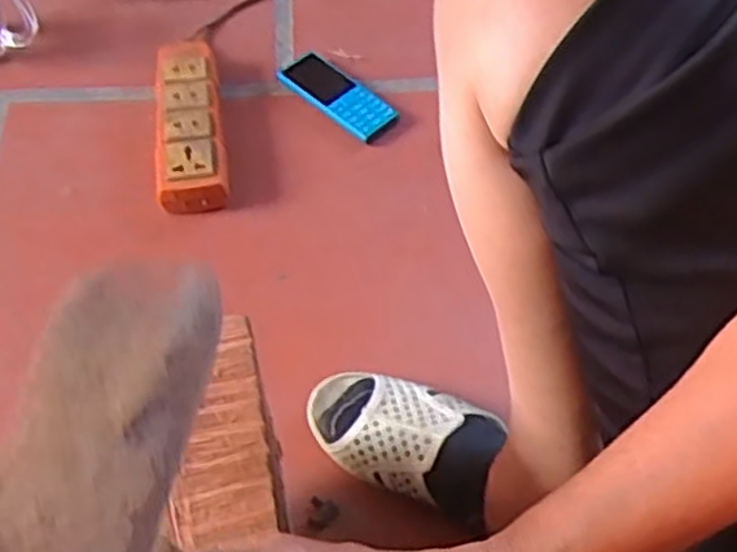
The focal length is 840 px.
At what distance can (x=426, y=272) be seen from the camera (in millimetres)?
719

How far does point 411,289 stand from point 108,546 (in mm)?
509

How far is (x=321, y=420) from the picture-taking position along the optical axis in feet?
2.077

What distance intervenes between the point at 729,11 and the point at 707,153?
0.054m

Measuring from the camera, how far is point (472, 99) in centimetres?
35.3

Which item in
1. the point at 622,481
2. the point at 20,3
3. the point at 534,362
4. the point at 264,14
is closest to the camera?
the point at 622,481

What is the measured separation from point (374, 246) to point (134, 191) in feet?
0.754

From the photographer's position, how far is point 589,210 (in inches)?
13.04

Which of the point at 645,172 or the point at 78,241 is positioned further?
the point at 78,241

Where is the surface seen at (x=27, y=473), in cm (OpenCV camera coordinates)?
(-9.0, 5.2, 22.3)

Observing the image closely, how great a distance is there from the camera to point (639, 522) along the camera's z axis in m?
0.299

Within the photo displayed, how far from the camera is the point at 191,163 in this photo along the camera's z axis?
75.5 centimetres

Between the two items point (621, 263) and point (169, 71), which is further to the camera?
point (169, 71)

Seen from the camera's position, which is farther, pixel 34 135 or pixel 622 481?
pixel 34 135

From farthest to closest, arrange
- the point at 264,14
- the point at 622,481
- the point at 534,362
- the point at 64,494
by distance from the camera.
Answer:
1. the point at 264,14
2. the point at 534,362
3. the point at 622,481
4. the point at 64,494

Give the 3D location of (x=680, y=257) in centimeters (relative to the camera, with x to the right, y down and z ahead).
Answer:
(12.5, -0.8, 33.2)

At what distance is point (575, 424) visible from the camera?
477 mm

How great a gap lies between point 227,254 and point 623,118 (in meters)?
0.467

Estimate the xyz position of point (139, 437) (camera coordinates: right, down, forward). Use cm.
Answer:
(-6.6, 4.6, 24.1)

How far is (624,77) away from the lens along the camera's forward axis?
313mm

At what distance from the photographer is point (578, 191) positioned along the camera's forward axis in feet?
1.080

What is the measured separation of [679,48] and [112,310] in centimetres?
22.3

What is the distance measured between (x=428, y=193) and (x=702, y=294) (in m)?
0.444
